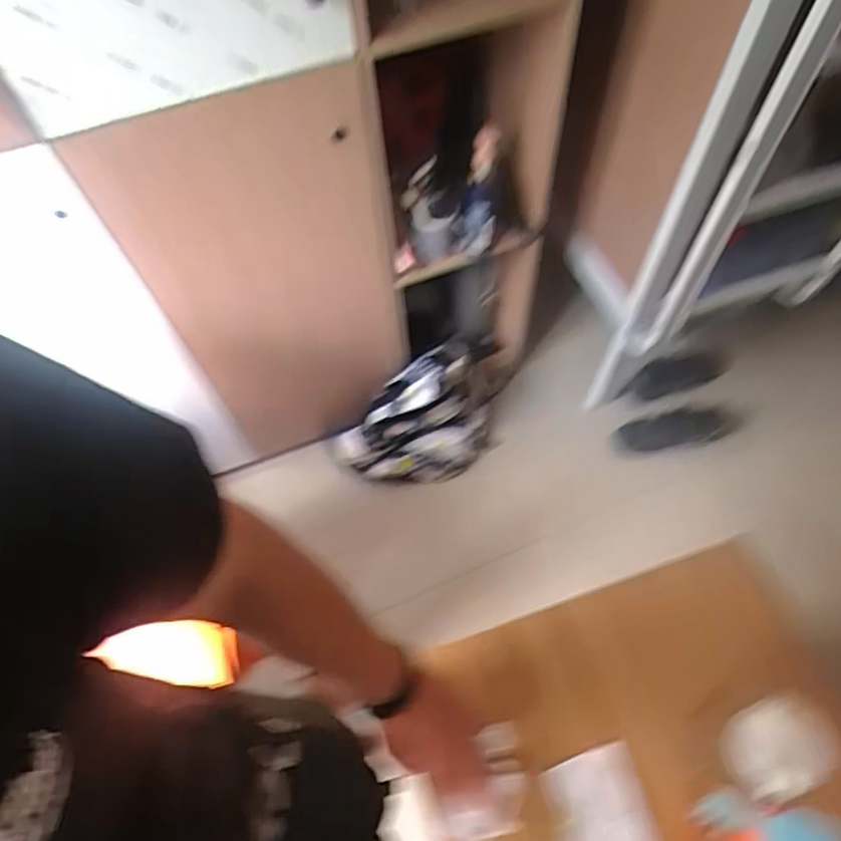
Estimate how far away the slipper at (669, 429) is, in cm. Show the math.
Opposite edges: (612, 440), (739, 417)
True span across the view ≈ 35.1 cm
Span in pixels = √((739 - 612)² + (440 - 417)²) = 129 px
Focal length ≈ 600 px
Depth = focal length · true span / span in pixels = 600 · 35.1 / 129 = 163.3 cm
